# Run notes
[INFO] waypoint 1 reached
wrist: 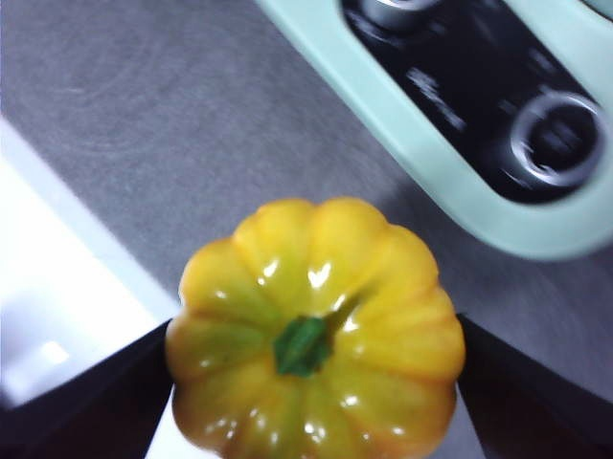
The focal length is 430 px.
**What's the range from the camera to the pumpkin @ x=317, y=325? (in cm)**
9.1

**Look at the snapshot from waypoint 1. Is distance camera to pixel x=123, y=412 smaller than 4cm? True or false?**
false

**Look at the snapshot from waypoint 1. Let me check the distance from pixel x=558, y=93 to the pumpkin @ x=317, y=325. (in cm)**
14.3

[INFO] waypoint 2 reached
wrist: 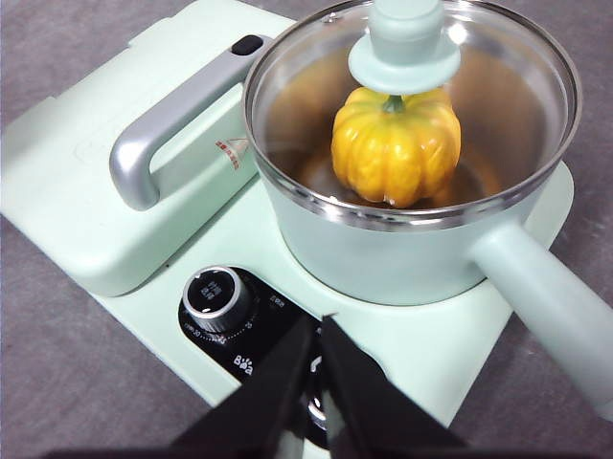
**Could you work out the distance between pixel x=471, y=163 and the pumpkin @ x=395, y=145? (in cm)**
7.0

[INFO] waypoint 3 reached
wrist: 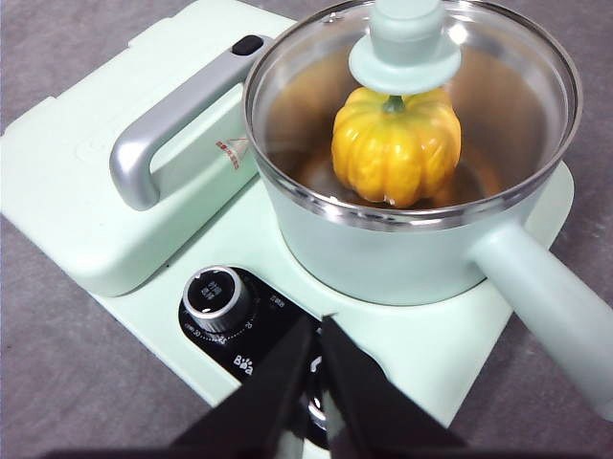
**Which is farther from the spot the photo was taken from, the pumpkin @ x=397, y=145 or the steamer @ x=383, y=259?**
pumpkin

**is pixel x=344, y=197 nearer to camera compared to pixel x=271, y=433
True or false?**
false

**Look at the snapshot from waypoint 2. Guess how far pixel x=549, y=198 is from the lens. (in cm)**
27.3

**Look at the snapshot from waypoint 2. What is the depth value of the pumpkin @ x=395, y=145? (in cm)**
24.4

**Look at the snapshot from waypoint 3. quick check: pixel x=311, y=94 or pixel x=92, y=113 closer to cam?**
pixel x=311, y=94

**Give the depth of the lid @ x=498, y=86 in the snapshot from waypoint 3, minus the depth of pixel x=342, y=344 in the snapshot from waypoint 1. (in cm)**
14.8

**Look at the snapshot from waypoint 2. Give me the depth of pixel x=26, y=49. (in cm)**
54.2

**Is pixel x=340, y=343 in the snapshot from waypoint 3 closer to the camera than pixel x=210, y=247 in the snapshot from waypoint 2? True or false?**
true

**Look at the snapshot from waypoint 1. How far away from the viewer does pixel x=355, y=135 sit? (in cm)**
23.4

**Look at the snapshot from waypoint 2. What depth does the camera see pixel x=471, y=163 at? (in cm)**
28.3

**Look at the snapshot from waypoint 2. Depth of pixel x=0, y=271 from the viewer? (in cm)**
35.6

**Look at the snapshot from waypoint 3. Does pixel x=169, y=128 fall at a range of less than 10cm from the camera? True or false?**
false

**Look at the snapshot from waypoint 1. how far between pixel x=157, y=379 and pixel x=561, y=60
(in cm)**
18.2

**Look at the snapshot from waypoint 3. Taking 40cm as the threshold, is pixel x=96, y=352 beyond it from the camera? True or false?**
false

